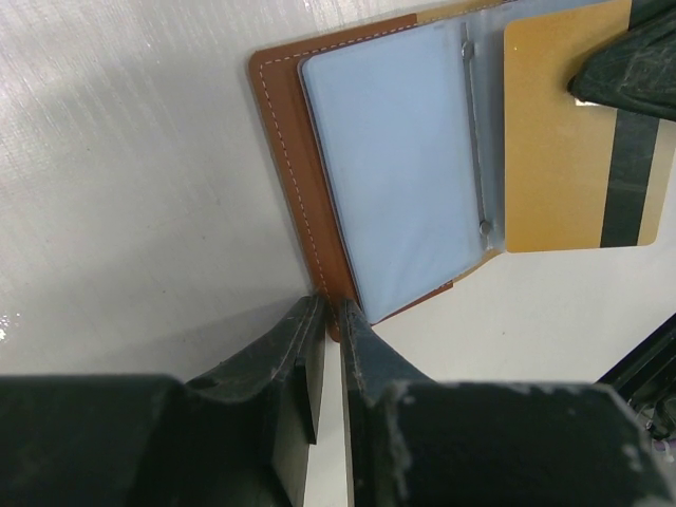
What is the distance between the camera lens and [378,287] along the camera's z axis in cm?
15.1

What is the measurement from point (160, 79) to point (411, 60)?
2.94 inches

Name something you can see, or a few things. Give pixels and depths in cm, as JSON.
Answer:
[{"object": "holder", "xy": [396, 180], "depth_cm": 14.0}, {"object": "tan card", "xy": [556, 137], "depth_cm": 13.7}]

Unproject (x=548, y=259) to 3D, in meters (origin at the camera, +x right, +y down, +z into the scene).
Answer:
(0.109, 0.003, 0.211)

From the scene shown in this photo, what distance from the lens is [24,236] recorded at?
10.4 centimetres

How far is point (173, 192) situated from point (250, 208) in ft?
0.075

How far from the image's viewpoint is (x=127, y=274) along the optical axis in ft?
0.388

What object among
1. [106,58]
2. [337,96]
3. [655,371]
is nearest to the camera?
[106,58]

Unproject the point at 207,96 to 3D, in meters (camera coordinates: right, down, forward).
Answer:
(-0.036, -0.043, 0.114)

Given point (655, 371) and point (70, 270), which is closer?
point (70, 270)

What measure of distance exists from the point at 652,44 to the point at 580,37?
1.8 cm

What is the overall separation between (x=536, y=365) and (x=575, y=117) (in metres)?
0.154

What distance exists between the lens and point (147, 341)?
0.127 metres

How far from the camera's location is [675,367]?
31.4 cm

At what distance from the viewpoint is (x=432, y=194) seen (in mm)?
150

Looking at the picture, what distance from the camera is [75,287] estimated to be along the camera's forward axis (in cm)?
11.3

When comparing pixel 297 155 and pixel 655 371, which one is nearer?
pixel 297 155

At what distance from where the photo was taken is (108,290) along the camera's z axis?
11.7 centimetres
